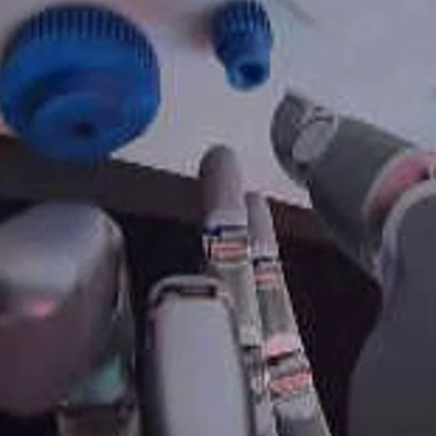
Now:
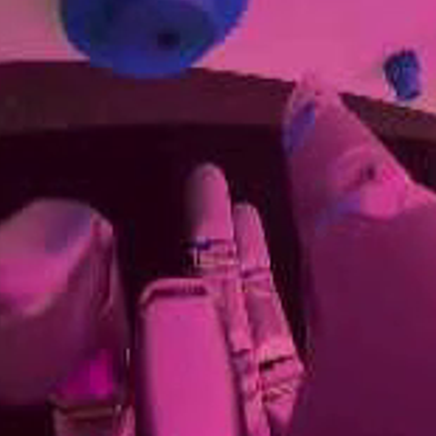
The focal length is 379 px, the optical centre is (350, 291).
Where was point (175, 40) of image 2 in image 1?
[92, 132]
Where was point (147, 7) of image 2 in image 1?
[65, 102]
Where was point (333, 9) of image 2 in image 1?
[238, 119]
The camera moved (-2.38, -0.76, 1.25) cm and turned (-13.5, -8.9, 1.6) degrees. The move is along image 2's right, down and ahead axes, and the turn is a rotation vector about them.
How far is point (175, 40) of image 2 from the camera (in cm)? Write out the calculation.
Match in image 1: (92, 132)
Lens distortion: too large to triangulate
Depth by eye ≈ 10.1 cm
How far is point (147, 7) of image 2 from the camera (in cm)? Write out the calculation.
Match in image 1: (65, 102)
Lens distortion: too large to triangulate
Depth by eye ≈ 8.4 cm
